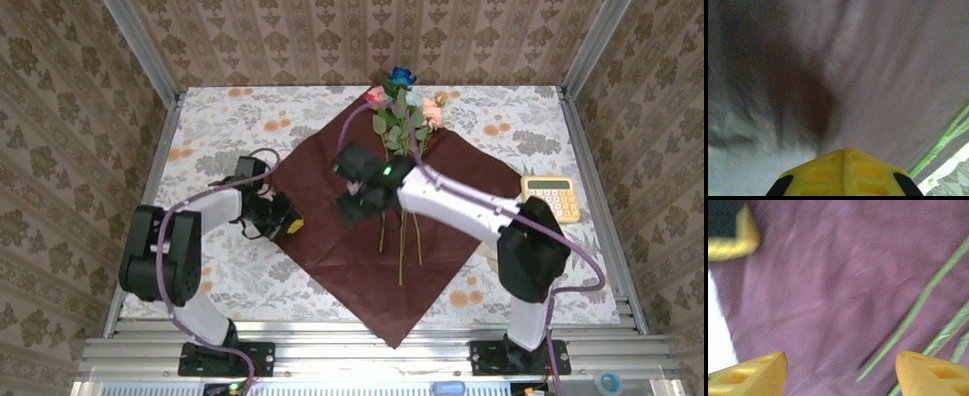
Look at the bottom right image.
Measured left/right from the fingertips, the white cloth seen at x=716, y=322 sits 16 centimeters to the left.
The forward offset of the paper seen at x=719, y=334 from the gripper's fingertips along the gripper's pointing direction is 10 centimeters.
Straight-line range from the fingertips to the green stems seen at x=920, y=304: 15 centimeters.
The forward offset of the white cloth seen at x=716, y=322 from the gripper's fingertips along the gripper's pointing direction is 11 centimeters.
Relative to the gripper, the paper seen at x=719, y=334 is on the left.
